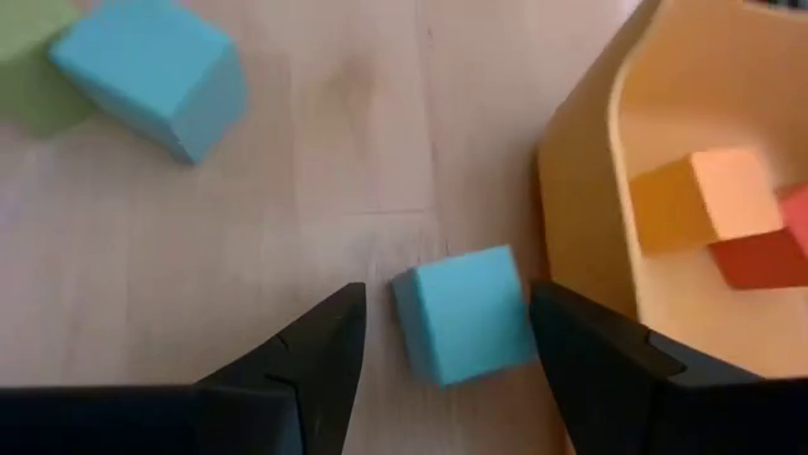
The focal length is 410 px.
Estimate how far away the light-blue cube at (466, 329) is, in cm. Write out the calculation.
Physical span ≈ 2.9 cm
Endpoints: (449, 259), (478, 375)
Apparent span = √((478 - 449)² + (375 - 259)²) = 120 px
Distance = focal length × physical span / apparent span = 410 × 2.9 / 120 = 9.9 cm
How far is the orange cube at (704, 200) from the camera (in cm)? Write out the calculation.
Physical span ≈ 2.9 cm
Endpoints: (694, 154), (713, 241)
Apparent span = √((713 - 694)² + (241 - 154)²) = 89 px
Distance = focal length × physical span / apparent span = 410 × 2.9 / 89 = 13.4 cm
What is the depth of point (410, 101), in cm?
14.7
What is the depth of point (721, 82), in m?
0.144
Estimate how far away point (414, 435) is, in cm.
12.3
